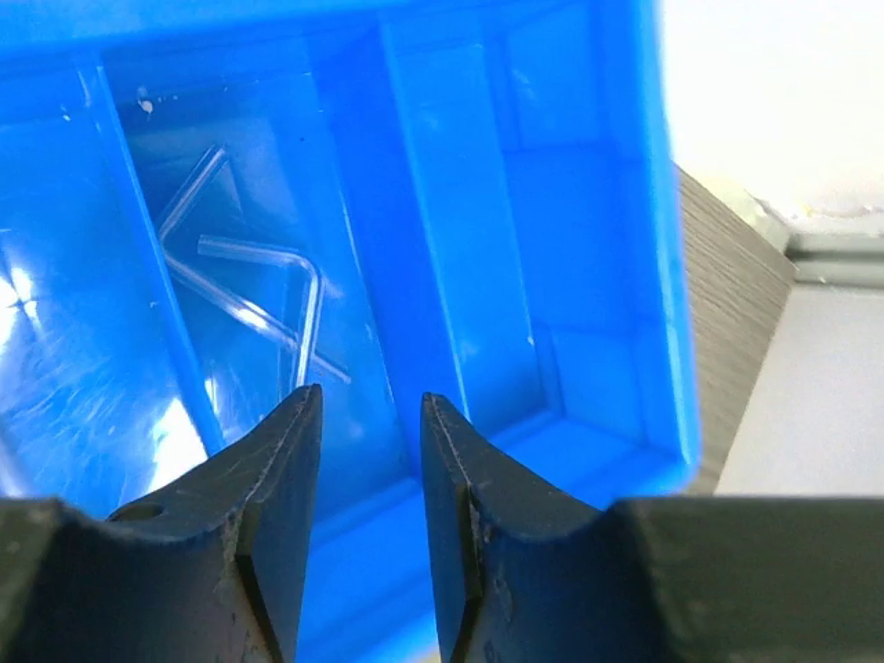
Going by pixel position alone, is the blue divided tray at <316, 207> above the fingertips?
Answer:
yes
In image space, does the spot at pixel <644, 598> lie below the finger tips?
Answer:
yes
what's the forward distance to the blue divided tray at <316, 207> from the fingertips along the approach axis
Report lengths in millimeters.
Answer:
around 108 mm
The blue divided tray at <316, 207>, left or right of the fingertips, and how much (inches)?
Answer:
left: 0.9 in
